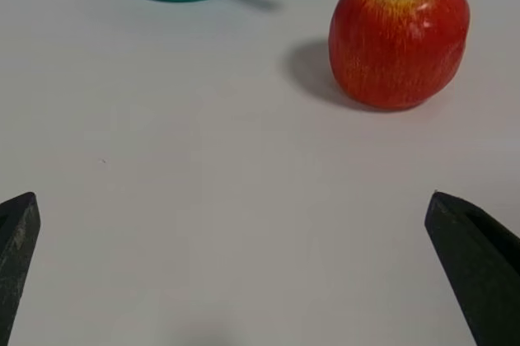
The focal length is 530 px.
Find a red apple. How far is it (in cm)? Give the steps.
Location: (400, 17)
Opposite edges: (331, 21), (464, 47)
Span in the image = √((464 - 331)² + (47 - 21)²) = 136 px
Physical span ≈ 7.4 cm
Depth = focal length × physical span / span in the image = 530 × 7.4 / 136 = 28.8 cm
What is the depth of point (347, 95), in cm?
33.6
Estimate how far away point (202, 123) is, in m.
0.33
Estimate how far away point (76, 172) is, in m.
0.31
